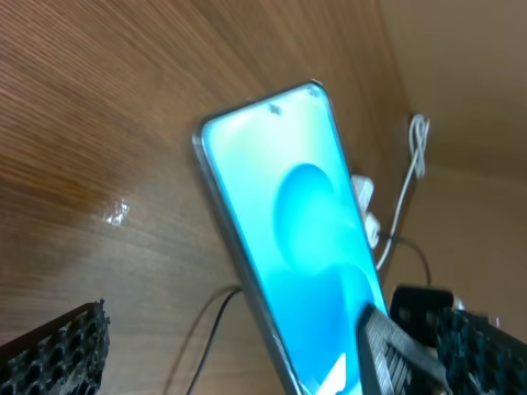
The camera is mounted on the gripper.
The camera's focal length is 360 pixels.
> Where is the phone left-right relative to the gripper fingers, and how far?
3 mm left
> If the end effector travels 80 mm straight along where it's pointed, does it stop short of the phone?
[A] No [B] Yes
[A] No
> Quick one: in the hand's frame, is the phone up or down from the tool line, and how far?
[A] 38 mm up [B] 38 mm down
[A] 38 mm up
